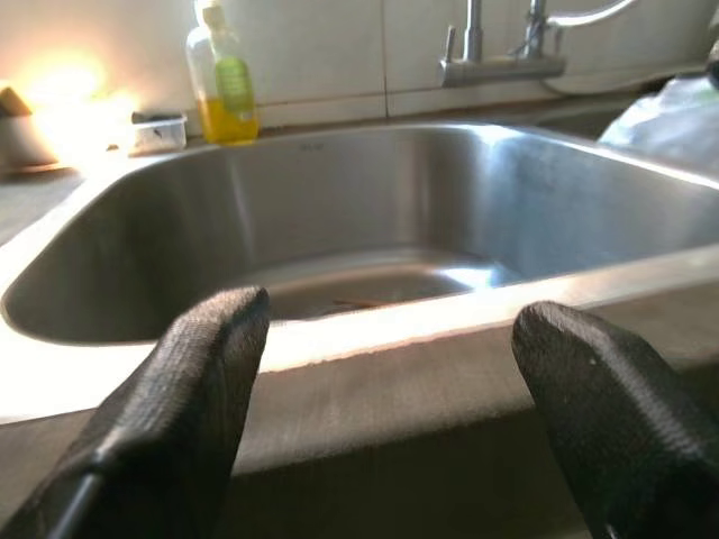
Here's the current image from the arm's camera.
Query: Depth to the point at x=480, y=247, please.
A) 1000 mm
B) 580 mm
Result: B)
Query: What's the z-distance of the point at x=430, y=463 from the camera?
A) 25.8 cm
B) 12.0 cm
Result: B)
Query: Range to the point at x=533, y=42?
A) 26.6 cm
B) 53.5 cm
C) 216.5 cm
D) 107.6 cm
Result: B)
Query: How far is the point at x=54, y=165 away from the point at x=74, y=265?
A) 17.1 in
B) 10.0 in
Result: B)
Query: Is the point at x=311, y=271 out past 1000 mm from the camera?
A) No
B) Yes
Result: A)
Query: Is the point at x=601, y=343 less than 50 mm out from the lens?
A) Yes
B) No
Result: B)
